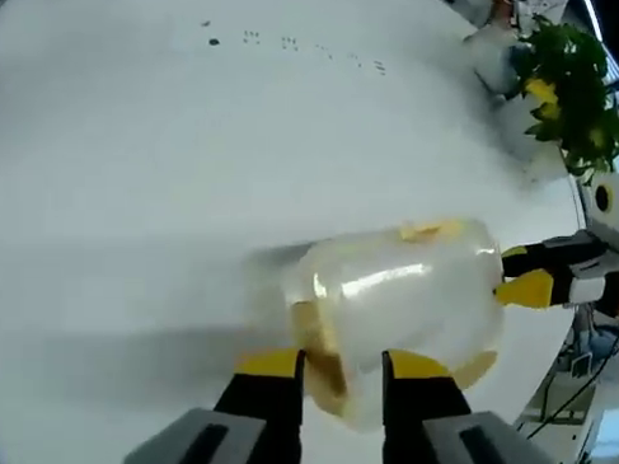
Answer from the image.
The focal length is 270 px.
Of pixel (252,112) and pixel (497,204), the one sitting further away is pixel (497,204).
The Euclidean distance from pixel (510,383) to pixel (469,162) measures 36.6 cm.
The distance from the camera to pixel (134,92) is 16.9 cm.
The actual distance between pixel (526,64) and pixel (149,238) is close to 66.2 cm.
